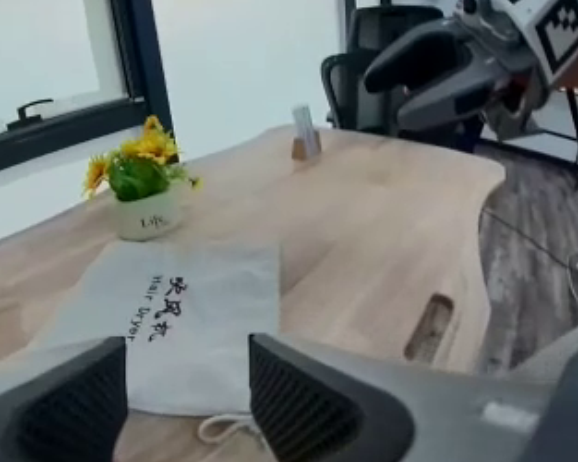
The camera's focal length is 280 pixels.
When point [255, 433] and point [6, 183] are compared by distance to the camera, the closer is point [255, 433].
The vector from point [263, 135] to point [172, 56] has a length of 18.5 in.
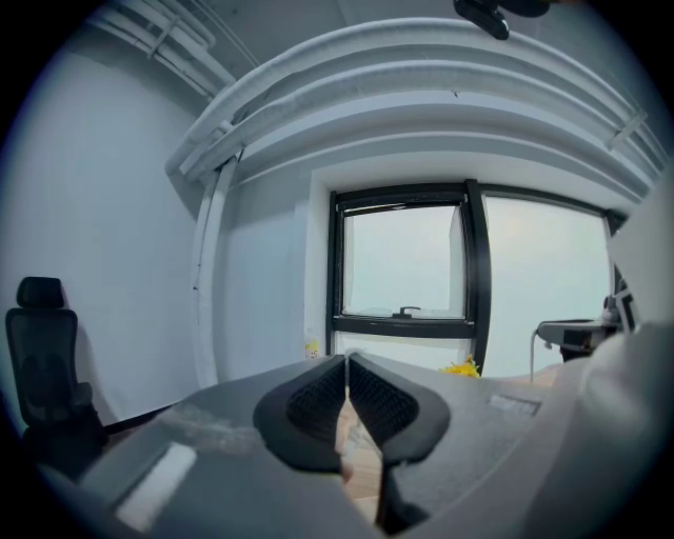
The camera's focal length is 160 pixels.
When point [477, 271] and point [388, 203] are compared by distance to the camera, the closer is point [477, 271].
The vector from point [353, 130] to point [336, 348] has a length of 53.9 in.
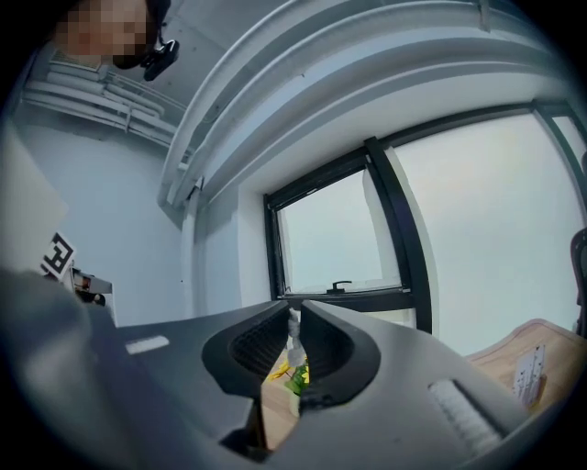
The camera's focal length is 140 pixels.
When point [364, 264] and point [221, 202] are compared by distance to the camera, the closer is point [364, 264].
The vector from point [205, 206] to point [221, 202] has a length of 17.9 in.
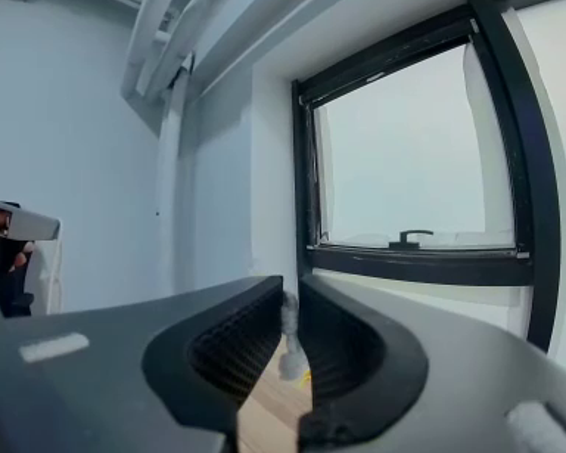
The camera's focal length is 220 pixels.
When point [108, 56] and point [414, 204] are compared by distance to the camera, the closer is point [414, 204].
The vector from point [361, 93] to point [266, 83] has a length of 17.7 in.
